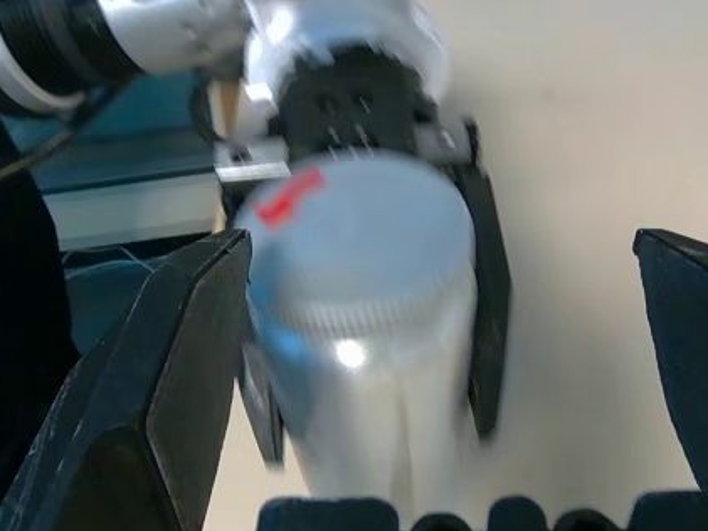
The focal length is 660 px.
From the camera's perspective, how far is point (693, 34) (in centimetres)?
49.8

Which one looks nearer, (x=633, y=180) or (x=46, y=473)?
(x=46, y=473)

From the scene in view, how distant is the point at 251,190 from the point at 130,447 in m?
0.13

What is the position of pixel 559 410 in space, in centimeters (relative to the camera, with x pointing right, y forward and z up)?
(9.2, 29.7, -6.5)

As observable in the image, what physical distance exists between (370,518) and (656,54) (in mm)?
516

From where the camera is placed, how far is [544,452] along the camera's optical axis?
0.28 meters

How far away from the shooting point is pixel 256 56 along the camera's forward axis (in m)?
0.22

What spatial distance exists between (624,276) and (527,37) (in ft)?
0.90

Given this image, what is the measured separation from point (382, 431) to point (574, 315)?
208 millimetres

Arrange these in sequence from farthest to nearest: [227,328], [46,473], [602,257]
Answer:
[602,257], [227,328], [46,473]

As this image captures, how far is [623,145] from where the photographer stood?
16.43 inches

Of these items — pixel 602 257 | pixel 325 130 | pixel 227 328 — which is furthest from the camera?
pixel 602 257

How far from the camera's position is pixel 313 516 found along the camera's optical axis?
0.220 feet

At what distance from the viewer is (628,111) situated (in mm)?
441

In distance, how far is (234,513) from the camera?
29.4 centimetres

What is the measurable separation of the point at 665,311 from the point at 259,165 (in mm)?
129

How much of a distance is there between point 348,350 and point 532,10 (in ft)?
1.70

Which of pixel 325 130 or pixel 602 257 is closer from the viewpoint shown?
pixel 325 130

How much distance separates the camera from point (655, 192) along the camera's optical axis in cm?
38.3

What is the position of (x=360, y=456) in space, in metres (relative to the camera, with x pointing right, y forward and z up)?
(0.002, 0.159, -0.044)

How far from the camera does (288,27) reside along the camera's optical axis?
8.26 inches

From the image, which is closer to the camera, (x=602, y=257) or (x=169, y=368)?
(x=169, y=368)

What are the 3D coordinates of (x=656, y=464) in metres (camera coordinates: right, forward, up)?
(0.126, 0.275, -0.083)
